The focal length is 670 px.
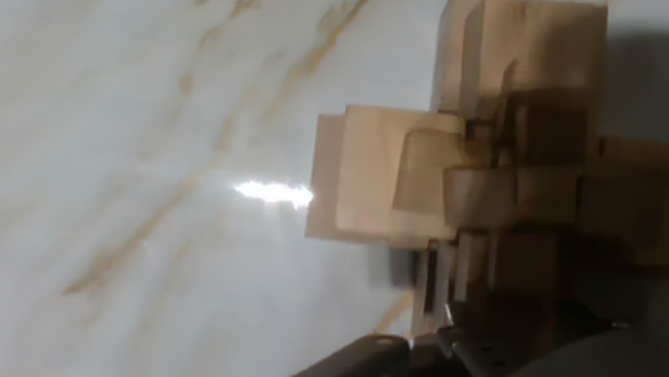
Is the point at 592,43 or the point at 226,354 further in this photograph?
the point at 226,354

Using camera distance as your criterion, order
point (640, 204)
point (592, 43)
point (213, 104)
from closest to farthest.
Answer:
1. point (640, 204)
2. point (592, 43)
3. point (213, 104)

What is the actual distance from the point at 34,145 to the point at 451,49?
0.226m

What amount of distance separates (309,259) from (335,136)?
3.65 inches

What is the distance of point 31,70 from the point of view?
37.1 cm

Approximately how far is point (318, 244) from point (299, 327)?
4.6cm

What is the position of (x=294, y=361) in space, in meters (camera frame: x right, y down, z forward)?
(-0.021, 0.094, 0.371)

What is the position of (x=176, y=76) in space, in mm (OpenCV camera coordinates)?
(-85, -61, 368)

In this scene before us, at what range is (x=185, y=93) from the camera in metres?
0.368

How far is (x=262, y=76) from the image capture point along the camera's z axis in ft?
1.202

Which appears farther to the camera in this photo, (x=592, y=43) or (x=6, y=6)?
(x=6, y=6)

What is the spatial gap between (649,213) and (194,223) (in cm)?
23.8

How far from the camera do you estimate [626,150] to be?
0.828 ft

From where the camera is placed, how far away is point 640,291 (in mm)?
361

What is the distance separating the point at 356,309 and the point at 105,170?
0.505 feet

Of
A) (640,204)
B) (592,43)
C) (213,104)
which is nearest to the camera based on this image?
(640,204)

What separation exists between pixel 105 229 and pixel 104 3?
121 mm

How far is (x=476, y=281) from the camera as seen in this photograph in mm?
221

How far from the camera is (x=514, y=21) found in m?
0.253

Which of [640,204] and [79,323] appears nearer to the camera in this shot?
[640,204]

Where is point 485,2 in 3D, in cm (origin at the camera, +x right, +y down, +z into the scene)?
(5.9, -7.3, 25.5)

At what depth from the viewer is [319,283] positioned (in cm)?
36.9

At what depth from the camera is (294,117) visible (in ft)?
1.202
